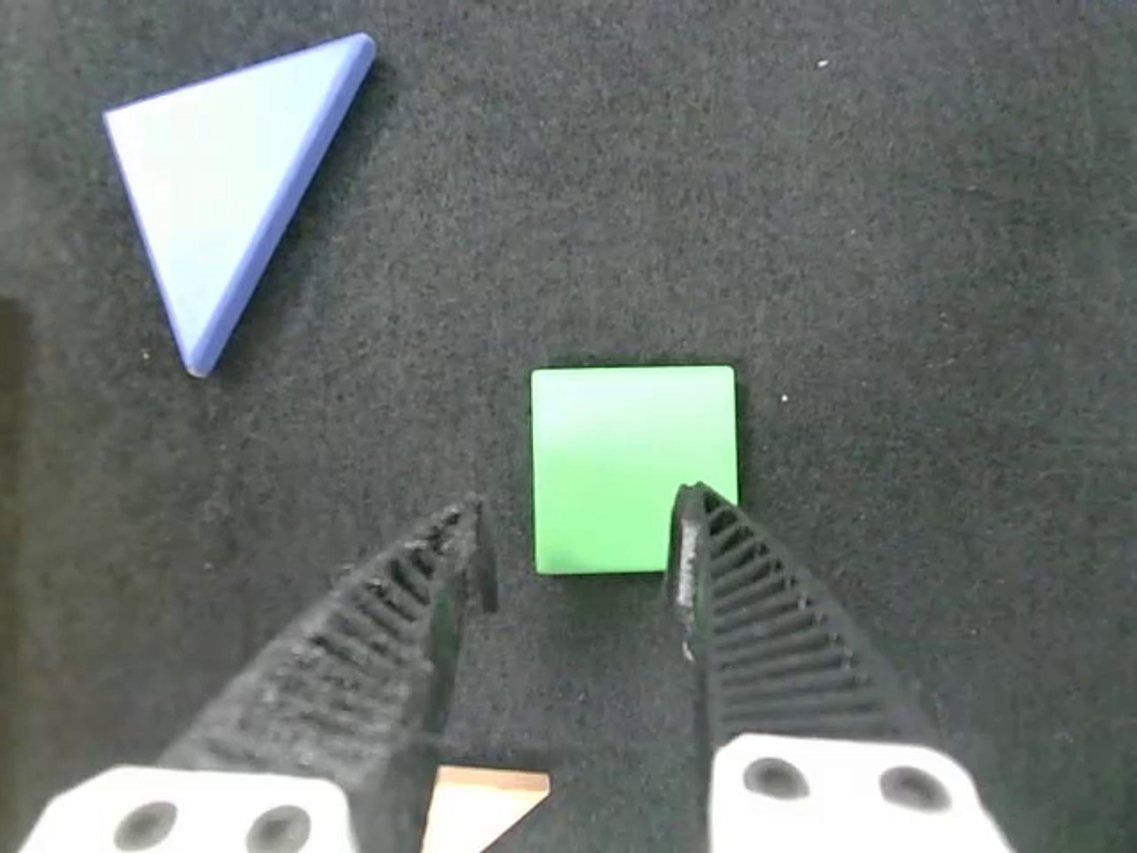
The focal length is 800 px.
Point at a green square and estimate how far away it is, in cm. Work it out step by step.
Position in the image: (635, 466)
Edge pixels: (633, 366), (637, 573)
Apparent size = sqrt((637 - 633)^2 + (573 - 366)^2) = 207 px
Real size ≈ 3.6 cm
Depth = focal length * real size / apparent size = 800 * 3.6 / 207 = 13.9 cm
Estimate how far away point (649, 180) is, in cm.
15.0
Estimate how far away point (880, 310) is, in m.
0.149
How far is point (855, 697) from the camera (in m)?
0.088
